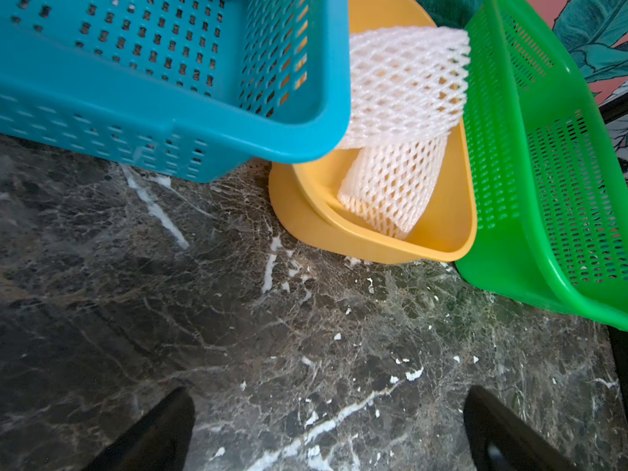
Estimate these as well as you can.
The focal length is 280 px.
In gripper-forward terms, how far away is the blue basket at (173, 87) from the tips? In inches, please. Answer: approximately 1.1 inches
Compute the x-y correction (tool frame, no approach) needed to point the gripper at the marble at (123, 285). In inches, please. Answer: 4.2 inches to the left and 0.1 inches up
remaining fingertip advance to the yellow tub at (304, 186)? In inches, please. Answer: approximately 3.0 inches
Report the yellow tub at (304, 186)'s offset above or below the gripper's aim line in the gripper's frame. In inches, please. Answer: 1.9 inches up
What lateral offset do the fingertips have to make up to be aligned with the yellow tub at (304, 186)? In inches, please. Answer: 0.4 inches to the left
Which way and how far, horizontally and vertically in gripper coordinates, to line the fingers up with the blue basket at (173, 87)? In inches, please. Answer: 1.7 inches to the left and 3.5 inches up
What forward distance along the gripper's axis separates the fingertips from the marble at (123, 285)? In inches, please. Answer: approximately 2.4 inches
